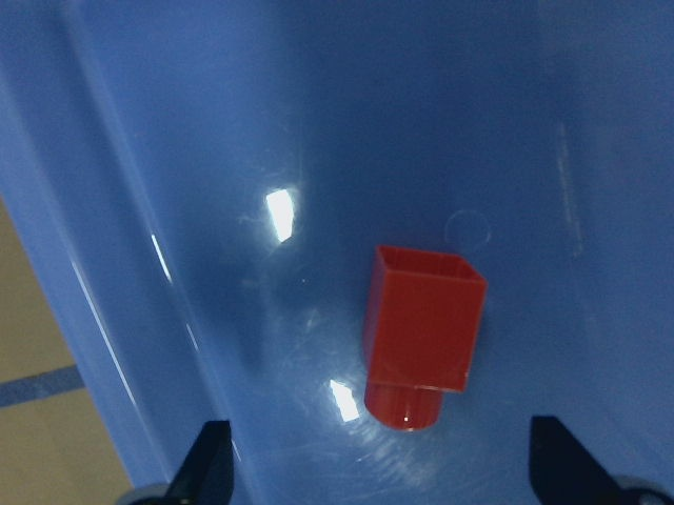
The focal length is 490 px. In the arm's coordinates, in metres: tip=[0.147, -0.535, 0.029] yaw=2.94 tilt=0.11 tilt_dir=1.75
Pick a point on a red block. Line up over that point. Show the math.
Red block: pixel (427, 295)
Spot straight below the gripper: (377, 426)
Gap right in the picture: about 0.014 m
Gap up in the picture: about 0.047 m
Picture right, in the arm's axes = (cos(yaw), sin(yaw)) = (cos(2.94), sin(2.94)) = (-0.980, 0.200)
Picture up, in the arm's axes = (-sin(yaw), cos(yaw)) = (-0.200, -0.980)
Move = gap right * picture right + gap up * picture up = 0.014 * (-0.980, 0.200) + 0.047 * (-0.200, -0.980) = (-0.023, -0.043) m
Target = tip + move = (0.147, -0.535) + (-0.023, -0.043) = (0.124, -0.578) m
Distance to move = sqrt((-0.023)^2 + (-0.043)^2) = 0.049 m
Lined up to begin with (within 0.02 m)? 0.049 >= 0.02, so no
